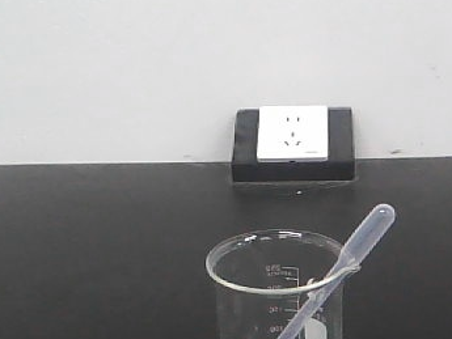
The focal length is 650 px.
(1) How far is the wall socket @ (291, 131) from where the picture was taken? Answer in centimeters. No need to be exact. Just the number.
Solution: 79
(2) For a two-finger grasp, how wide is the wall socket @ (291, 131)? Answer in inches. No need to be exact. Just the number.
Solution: 3
